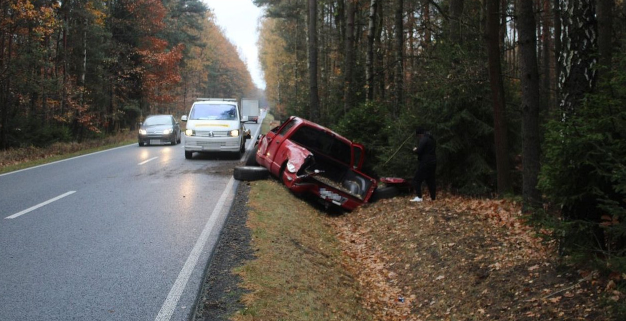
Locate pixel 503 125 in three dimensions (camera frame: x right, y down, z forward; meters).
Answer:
(3.99, -0.74, 10.70)

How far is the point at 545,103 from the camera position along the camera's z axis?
19219mm

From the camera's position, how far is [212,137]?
1877cm

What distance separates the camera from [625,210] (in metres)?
4.09

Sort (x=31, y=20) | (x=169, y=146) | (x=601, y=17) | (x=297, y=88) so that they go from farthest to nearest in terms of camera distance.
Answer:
(x=297, y=88) → (x=169, y=146) → (x=31, y=20) → (x=601, y=17)

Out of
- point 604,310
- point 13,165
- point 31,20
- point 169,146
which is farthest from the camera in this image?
point 169,146

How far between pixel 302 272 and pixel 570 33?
459cm

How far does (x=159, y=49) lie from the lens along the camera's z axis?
40.8m

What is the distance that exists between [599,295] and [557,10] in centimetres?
402

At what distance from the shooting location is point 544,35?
24531 millimetres

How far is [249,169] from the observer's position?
14125 mm

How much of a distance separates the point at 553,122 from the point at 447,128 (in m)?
6.75

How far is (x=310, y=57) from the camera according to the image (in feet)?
77.3

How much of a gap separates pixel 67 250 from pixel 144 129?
2038cm

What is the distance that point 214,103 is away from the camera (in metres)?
20.3

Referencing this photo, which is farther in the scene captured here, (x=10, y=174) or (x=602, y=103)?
(x=10, y=174)

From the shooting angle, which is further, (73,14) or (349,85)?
(73,14)

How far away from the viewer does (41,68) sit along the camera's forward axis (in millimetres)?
25438

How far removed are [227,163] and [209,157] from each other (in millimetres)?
2541

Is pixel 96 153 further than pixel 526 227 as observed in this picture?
Yes

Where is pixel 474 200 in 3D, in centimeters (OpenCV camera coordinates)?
(361, 90, 1141)

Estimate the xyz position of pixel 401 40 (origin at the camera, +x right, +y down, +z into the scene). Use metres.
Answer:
(3.07, -4.13, 17.64)

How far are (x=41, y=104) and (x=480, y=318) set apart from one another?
28.2 metres
